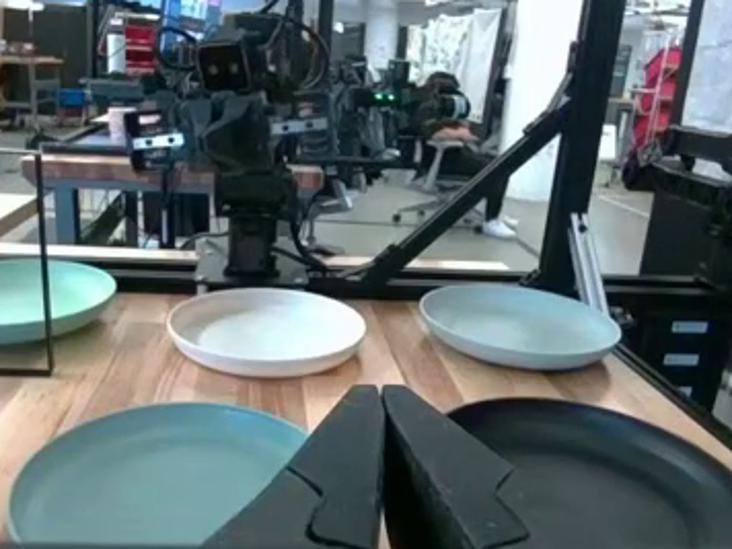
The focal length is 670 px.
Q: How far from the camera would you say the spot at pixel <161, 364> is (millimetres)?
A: Somewhere near 566 millimetres.
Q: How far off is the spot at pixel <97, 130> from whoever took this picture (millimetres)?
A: Roughly 2135 millimetres from the viewpoint.
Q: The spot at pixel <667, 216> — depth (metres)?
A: 3.034 metres, roughly.
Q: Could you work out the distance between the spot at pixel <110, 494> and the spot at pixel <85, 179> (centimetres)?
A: Straight line: 154.0 centimetres.
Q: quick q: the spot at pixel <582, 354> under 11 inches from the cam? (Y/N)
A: N
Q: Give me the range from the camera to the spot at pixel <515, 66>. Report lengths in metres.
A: The depth is 4.660 metres.
